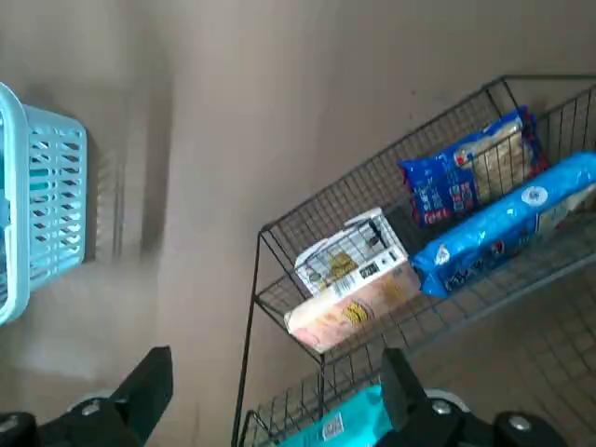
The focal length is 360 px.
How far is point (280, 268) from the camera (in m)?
0.612
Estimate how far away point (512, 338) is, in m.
0.590
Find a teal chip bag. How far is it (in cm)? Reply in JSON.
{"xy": [358, 423], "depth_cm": 22.8}
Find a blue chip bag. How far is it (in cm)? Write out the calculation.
Pixel: (526, 214)
Opposite edges: (496, 202), (523, 246)
Apparent size = sqrt((523 - 496)^2 + (246 - 202)^2) = 52 px
Actual size: about 5.5 cm
Distance from the camera = focal length * actual size / apparent size = 360 * 5.5 / 52 = 38.1 cm
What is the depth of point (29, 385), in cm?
70.9
